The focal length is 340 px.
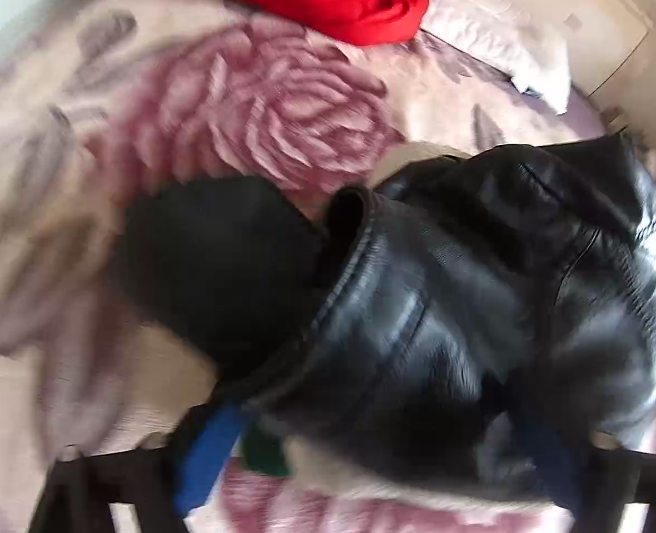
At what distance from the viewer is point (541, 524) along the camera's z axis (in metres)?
0.280

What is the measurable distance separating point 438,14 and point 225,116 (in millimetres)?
715

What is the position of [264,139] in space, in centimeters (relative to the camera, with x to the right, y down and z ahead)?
(-8.9, -16.9, 43.0)

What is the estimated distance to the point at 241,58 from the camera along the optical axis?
1.599 ft

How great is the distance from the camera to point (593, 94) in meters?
0.951

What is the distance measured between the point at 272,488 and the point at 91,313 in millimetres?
245

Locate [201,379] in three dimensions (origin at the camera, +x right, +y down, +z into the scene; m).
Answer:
(-0.123, 0.105, 0.295)

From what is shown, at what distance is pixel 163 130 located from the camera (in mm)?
394

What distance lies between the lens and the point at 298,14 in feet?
1.750

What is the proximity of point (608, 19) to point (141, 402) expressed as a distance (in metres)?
1.611

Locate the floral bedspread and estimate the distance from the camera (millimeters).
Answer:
(263, 118), 444 millimeters

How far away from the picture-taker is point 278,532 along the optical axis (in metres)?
0.247

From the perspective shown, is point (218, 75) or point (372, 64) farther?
point (372, 64)

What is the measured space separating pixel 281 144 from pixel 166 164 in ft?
0.506

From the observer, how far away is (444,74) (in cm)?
64.8

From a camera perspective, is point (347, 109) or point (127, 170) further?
point (347, 109)

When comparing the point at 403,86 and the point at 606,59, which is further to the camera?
the point at 606,59

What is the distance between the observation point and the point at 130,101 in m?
0.397
